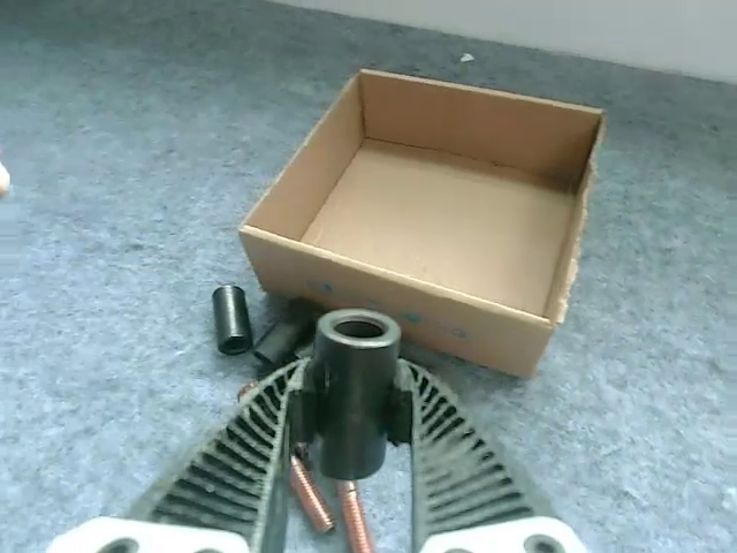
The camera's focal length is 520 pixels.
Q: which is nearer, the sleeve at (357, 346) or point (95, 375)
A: sleeve at (357, 346)
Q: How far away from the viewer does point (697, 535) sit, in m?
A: 0.211
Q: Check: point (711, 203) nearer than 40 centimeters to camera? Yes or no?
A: Yes
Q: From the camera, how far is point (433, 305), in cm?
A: 23.1
